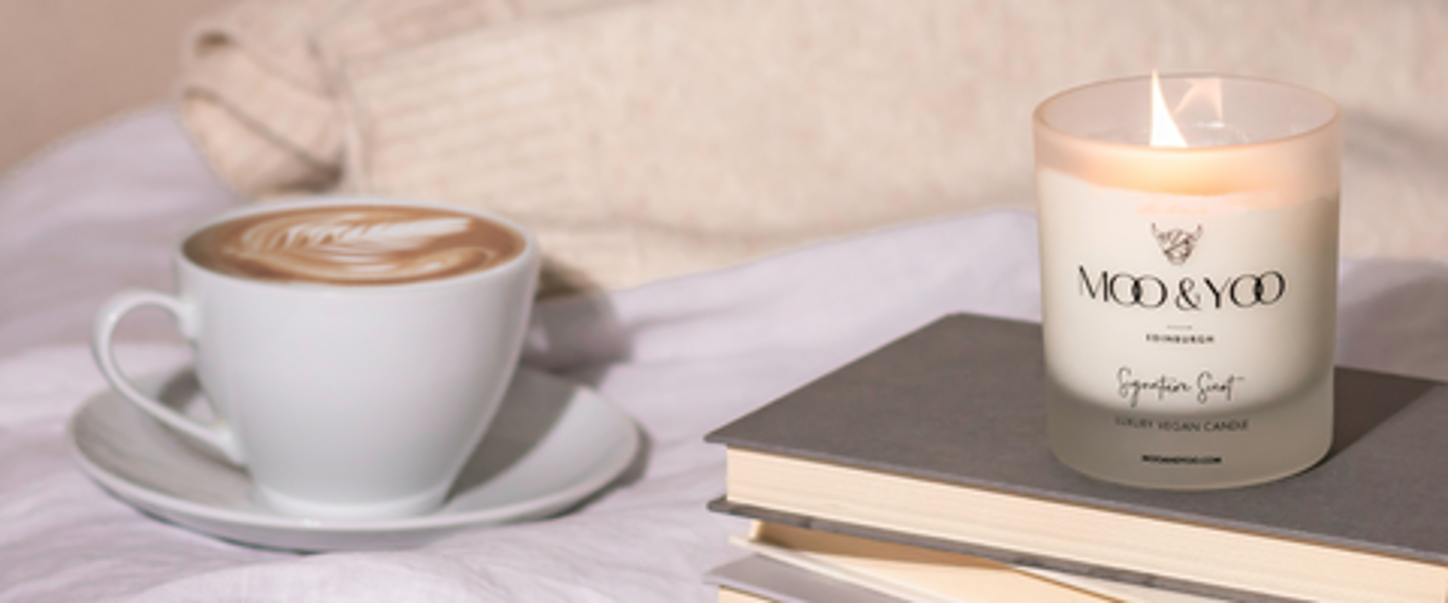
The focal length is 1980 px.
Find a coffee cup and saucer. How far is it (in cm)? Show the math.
Pixel: (348, 381)
Endpoints: (82, 405), (613, 405)
Size in pixels = 613 - 82 = 531 px
Physical size: about 15.0 cm
Depth = focal length * physical size / size in pixels = 1980 * 15.0 / 531 = 55.9 cm
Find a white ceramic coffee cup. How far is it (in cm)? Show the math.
Pixel: (342, 375)
Endpoints: (101, 369), (511, 375)
Size in pixels = sqrt((511 - 101)^2 + (375 - 369)^2) = 410 px
Physical size: about 11.3 cm
Depth = focal length * physical size / size in pixels = 1980 * 11.3 / 410 = 54.6 cm
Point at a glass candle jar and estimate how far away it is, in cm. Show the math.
Pixel: (1190, 278)
Endpoints: (1187, 76), (1190, 486)
Size in pixels = sqrt((1190 - 1187)^2 + (486 - 76)^2) = 410 px
Physical size: about 8.8 cm
Depth = focal length * physical size / size in pixels = 1980 * 8.8 / 410 = 42.5 cm
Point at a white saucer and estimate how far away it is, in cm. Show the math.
Pixel: (487, 489)
Endpoints: (88, 471), (631, 459)
Size in pixels = sqrt((631 - 88)^2 + (471 - 459)^2) = 543 px
Physical size: about 16.2 cm
Depth = focal length * physical size / size in pixels = 1980 * 16.2 / 543 = 59.1 cm
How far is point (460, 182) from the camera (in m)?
0.73
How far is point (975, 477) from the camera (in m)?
0.44
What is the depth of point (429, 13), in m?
0.76
